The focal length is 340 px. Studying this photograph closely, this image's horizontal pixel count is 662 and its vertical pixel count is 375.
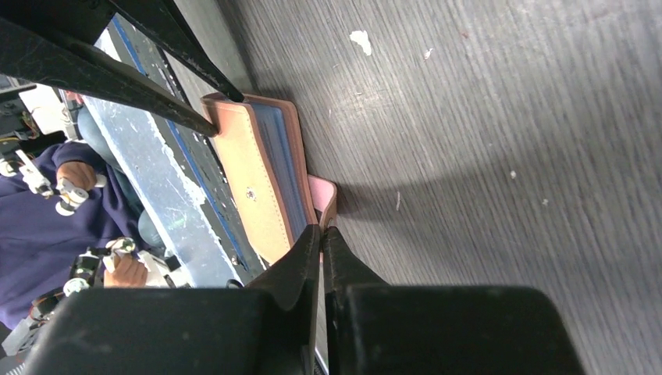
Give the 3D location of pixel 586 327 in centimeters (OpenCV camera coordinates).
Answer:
(8.2, 4.3, 10.5)

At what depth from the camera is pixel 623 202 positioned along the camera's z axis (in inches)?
3.27

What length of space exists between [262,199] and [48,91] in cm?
99.5

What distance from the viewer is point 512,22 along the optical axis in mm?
83

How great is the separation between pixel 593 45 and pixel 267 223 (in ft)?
0.53

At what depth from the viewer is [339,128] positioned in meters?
0.15

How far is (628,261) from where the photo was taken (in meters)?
0.09

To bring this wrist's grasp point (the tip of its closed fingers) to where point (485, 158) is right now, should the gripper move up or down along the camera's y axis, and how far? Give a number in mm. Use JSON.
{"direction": "up", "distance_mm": 28}

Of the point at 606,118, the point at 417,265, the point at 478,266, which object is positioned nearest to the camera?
the point at 606,118

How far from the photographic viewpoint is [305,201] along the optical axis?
0.18 meters

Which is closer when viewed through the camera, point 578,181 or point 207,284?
point 578,181

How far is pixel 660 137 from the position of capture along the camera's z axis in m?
0.07

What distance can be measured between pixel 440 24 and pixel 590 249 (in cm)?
7.6

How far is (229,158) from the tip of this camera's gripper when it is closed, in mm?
78

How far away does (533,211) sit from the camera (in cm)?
10.1

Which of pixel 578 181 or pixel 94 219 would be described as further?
pixel 94 219

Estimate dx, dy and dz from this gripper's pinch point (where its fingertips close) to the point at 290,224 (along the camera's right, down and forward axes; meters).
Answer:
(-0.016, 0.000, 0.032)

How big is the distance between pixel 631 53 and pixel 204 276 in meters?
0.60

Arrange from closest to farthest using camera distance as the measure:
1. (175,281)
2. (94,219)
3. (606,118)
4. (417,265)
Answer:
(606,118) < (417,265) < (175,281) < (94,219)

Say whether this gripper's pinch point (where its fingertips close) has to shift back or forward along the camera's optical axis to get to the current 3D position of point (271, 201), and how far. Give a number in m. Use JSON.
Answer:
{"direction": "forward", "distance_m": 0.030}

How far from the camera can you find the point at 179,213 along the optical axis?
0.49m

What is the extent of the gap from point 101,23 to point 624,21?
206mm

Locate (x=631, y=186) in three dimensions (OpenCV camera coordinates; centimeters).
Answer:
(7.3, -0.1, 8.0)

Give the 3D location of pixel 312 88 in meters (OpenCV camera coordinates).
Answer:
(-0.006, -0.046, 0.150)

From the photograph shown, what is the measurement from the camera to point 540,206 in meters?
0.10

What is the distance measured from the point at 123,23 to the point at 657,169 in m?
0.37

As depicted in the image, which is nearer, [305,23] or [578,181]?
[578,181]
